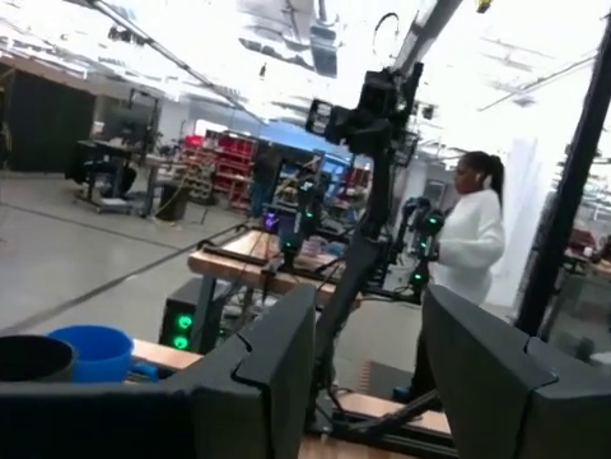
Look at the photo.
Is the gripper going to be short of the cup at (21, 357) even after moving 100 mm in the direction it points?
Yes.

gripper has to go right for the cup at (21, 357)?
No.

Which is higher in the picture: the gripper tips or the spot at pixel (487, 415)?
The gripper tips.

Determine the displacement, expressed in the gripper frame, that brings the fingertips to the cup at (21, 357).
278 mm to the left / 160 mm down / 188 mm forward.

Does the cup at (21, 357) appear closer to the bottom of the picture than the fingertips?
Yes.

